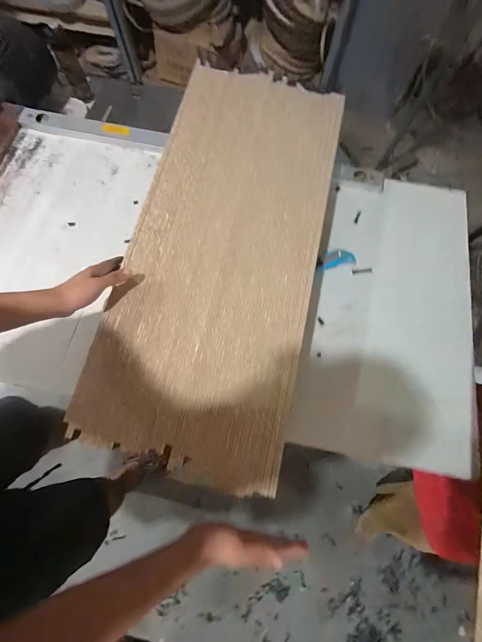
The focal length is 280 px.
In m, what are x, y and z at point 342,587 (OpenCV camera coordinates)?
(0.399, 1.050, 1.117)

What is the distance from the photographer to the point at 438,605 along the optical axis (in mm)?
1090

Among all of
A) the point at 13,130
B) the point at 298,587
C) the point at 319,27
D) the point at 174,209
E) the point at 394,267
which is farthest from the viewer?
the point at 319,27

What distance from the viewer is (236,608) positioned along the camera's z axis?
1103 mm

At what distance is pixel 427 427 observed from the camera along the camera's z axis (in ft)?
1.84

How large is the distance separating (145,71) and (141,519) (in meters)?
2.57

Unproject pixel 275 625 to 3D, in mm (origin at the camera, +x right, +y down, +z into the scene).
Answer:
(133, 1166, 1083)

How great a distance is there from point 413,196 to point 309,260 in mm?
373

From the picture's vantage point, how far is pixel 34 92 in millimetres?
1155

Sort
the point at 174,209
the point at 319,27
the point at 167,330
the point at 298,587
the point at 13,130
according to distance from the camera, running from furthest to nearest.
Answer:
the point at 319,27 > the point at 298,587 > the point at 13,130 > the point at 174,209 > the point at 167,330

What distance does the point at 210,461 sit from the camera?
47.6 centimetres

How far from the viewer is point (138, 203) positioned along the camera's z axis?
28.10 inches

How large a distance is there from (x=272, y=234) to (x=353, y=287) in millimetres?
233

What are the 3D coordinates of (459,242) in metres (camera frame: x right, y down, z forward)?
(0.513, -0.183, 0.665)

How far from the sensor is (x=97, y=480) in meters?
0.77

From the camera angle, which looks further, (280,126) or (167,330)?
(280,126)

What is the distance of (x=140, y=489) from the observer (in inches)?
48.45

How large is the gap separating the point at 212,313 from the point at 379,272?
0.42 m

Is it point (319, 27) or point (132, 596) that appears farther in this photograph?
point (319, 27)

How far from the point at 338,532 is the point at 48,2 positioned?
319.9cm

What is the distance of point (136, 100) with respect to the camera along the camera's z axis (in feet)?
6.75

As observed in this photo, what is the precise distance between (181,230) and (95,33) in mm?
2077

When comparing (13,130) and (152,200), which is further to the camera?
(13,130)
